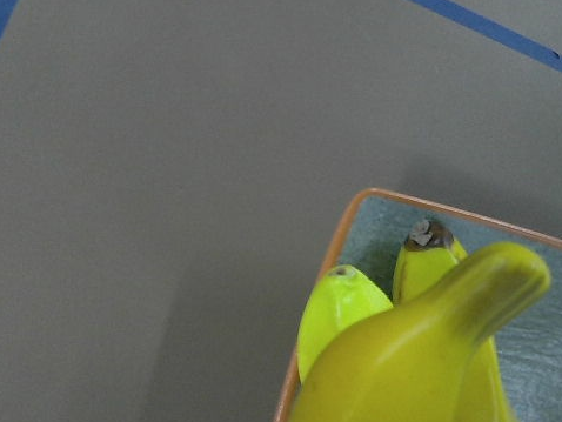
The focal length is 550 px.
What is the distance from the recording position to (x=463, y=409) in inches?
5.80

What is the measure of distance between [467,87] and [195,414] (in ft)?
0.696

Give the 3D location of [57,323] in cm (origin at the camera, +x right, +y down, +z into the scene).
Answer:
(-9.5, 4.8, 24.0)

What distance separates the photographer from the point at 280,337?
260mm

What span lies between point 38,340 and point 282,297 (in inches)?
4.17

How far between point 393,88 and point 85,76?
0.148m

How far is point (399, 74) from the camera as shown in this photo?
0.278 m

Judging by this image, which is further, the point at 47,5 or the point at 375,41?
the point at 375,41

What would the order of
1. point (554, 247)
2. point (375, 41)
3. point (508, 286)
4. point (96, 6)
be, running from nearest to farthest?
1. point (508, 286)
2. point (554, 247)
3. point (96, 6)
4. point (375, 41)

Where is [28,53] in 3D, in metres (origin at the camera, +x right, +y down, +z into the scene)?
(-0.110, -0.069, 0.242)

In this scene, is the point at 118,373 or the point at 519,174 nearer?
the point at 118,373

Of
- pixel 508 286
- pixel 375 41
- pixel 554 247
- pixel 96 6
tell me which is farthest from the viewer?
pixel 375 41

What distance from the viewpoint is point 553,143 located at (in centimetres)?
29.6

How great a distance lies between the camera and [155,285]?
0.249 metres

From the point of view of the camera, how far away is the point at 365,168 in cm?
27.2

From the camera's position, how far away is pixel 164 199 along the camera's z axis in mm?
251

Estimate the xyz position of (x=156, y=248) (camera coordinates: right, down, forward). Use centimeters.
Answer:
(-5.5, 1.7, 25.0)

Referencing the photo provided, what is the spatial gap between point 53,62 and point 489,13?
0.737ft

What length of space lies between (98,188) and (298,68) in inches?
4.31

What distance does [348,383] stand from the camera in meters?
0.124

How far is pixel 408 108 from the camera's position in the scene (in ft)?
0.914

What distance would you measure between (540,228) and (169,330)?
201mm

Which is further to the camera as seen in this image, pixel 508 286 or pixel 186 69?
pixel 186 69
